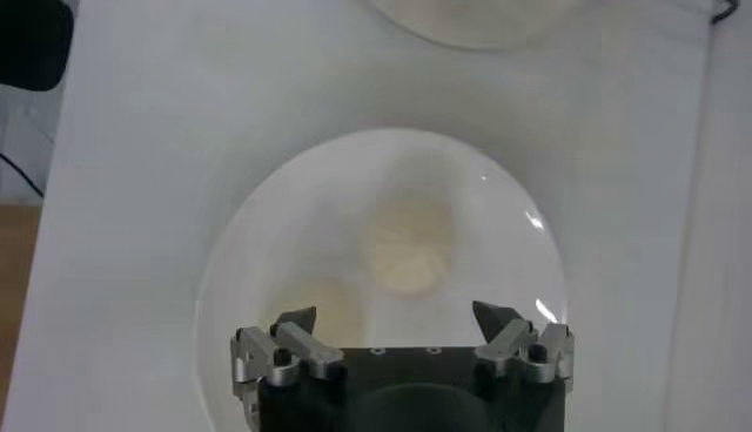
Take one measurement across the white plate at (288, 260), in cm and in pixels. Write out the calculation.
Actual size: about 28.5 cm
Opposite edges: (198, 316), (531, 201)
Size in the image = sqrt((531 - 198)^2 + (316 - 201)^2) = 352 px
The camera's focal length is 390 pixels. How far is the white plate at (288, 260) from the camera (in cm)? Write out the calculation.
Distance = focal length * actual size / size in the image = 390 * 28.5 / 352 = 31.6 cm
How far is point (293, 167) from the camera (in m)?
0.29
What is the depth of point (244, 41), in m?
0.30
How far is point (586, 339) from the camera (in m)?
0.39
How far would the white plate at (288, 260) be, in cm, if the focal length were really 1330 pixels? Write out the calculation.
Distance = focal length * actual size / size in the image = 1330 * 28.5 / 352 = 107.7 cm
